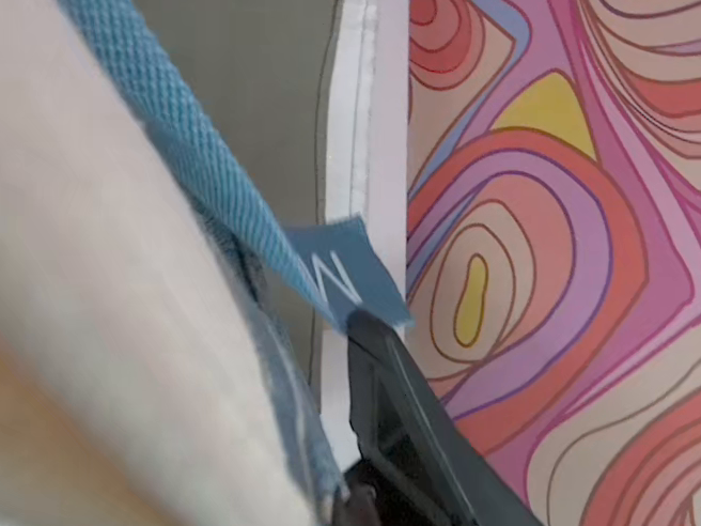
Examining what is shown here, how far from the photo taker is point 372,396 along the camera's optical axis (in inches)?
9.36

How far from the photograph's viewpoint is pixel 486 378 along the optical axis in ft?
2.683

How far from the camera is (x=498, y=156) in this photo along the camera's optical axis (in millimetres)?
791

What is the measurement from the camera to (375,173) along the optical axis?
2.369ft

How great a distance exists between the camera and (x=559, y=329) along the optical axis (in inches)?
30.32

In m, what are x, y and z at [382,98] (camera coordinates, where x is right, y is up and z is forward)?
(0.031, 0.160, 0.722)

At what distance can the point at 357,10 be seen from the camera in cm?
57.6

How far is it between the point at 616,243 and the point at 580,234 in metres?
0.035

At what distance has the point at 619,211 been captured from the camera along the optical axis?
0.727 metres

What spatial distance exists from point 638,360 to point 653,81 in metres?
0.251

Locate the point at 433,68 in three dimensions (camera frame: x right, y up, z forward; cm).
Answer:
(9.6, 21.8, 83.1)

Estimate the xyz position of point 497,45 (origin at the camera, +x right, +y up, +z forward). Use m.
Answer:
(0.162, 0.230, 0.785)

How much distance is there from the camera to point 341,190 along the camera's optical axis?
60.2cm

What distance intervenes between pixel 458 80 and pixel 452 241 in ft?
0.562

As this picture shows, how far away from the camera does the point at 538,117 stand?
0.766m

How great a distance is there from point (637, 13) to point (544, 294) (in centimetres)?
28.1
